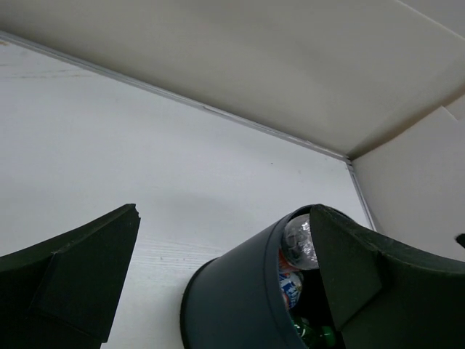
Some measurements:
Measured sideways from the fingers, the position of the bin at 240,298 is 1.3 centimeters to the right.
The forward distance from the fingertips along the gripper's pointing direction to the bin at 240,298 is 2.6 centimeters.
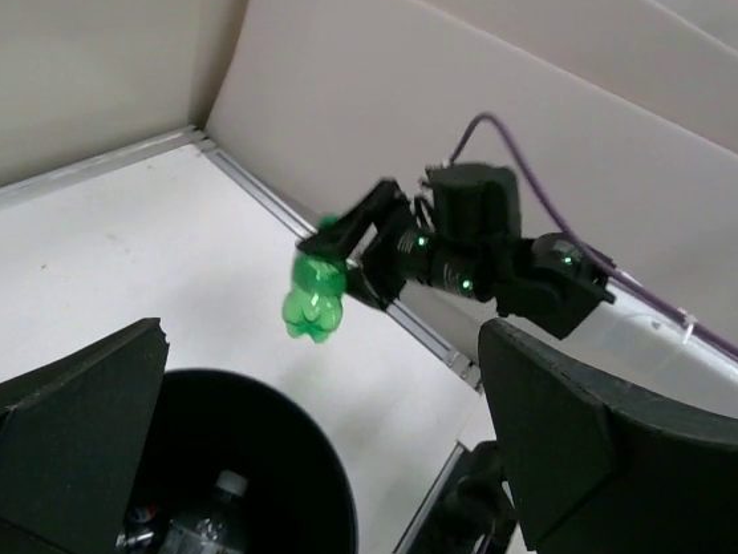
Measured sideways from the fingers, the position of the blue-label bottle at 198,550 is 11.9 centimeters to the left.
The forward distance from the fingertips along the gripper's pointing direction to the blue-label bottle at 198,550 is 1.4 centimeters.
